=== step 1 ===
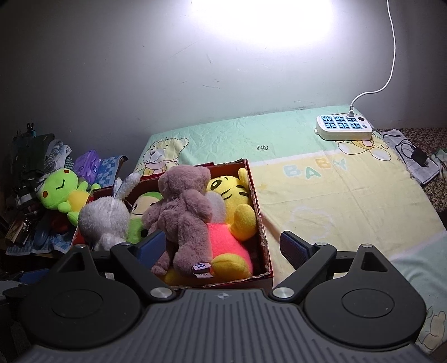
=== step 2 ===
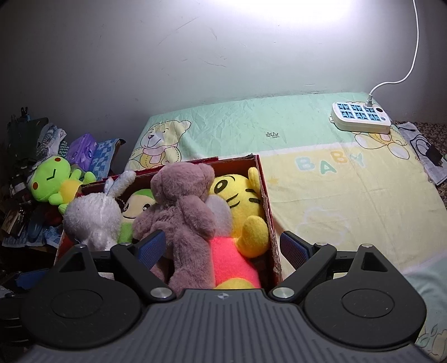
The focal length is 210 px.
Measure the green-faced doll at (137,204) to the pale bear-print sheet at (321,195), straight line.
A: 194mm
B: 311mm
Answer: B: 311mm
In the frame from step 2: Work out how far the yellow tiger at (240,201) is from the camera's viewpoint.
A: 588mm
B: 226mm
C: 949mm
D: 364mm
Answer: B: 226mm
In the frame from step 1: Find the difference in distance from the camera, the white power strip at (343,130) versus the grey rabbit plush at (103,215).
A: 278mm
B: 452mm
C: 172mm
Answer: A: 278mm
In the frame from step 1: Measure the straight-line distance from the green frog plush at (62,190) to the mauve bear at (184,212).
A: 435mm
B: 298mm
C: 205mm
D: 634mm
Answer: A: 435mm
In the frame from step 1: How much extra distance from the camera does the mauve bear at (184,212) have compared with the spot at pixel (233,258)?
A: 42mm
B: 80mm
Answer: A: 42mm
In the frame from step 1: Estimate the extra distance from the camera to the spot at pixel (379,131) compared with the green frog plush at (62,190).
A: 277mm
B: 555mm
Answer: A: 277mm
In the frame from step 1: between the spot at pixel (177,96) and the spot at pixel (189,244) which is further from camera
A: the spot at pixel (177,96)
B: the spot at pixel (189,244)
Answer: A: the spot at pixel (177,96)
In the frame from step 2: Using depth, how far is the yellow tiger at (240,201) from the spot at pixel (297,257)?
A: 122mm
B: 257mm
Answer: A: 122mm
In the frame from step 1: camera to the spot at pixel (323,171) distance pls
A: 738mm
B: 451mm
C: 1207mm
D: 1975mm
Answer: B: 451mm
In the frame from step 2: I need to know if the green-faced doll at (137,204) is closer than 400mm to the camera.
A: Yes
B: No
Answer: A: Yes
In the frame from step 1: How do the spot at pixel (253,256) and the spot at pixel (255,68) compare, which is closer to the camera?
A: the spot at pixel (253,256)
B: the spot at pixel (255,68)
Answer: A: the spot at pixel (253,256)
